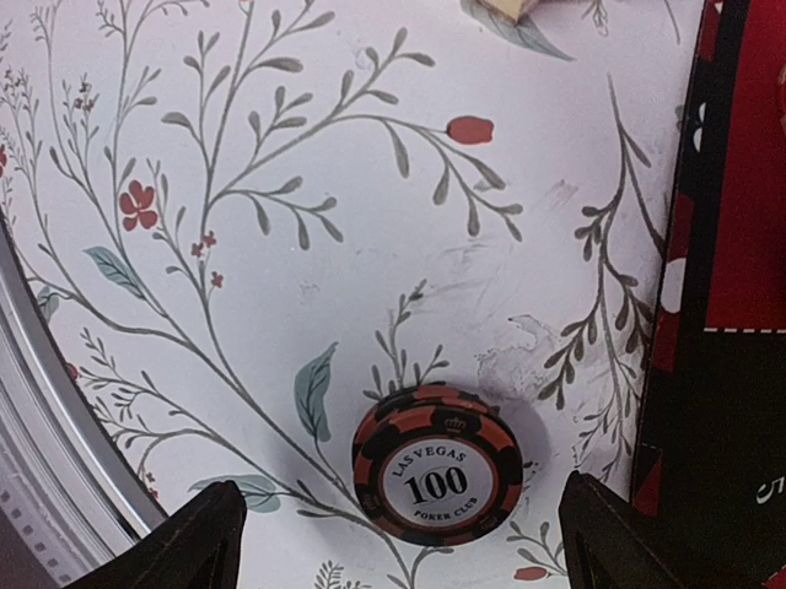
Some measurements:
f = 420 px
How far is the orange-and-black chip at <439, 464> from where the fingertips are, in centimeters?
About 1.6 cm.
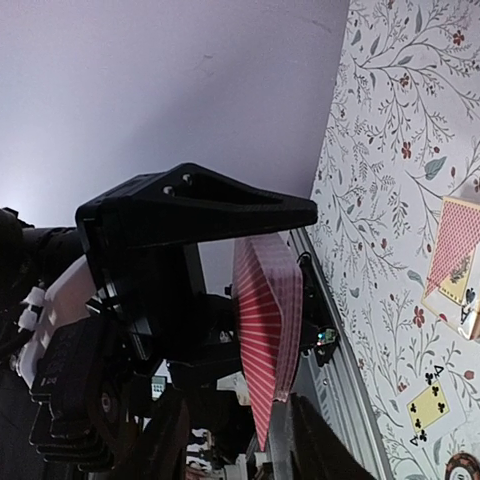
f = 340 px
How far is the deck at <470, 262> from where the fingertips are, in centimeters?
About 19.4 cm.
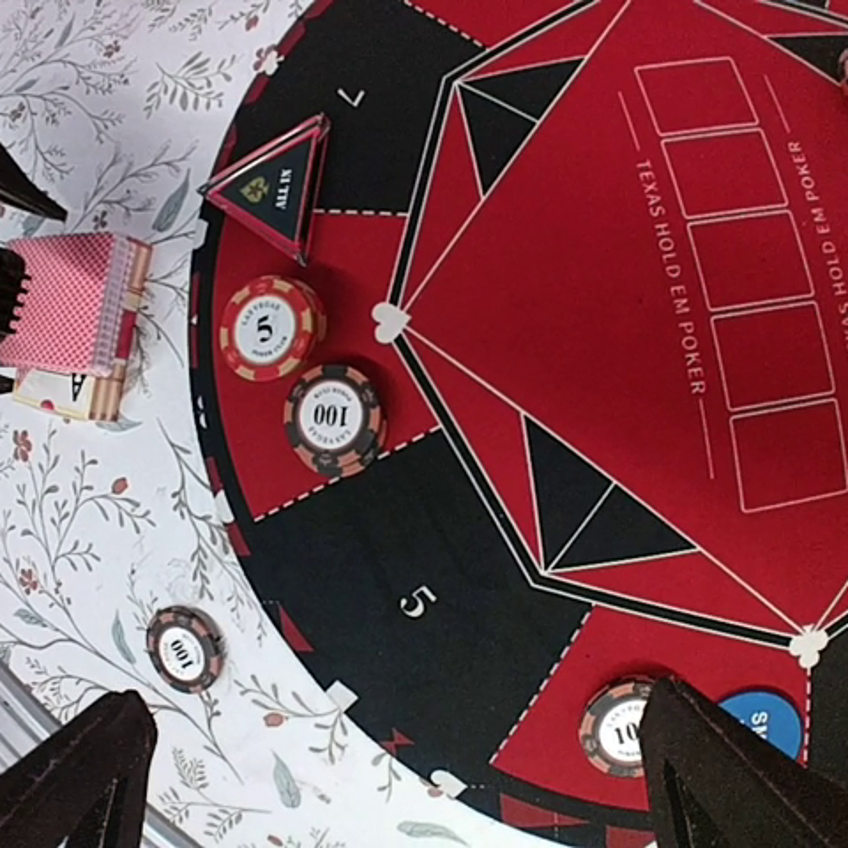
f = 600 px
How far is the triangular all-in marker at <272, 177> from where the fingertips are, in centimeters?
About 23.0 cm.
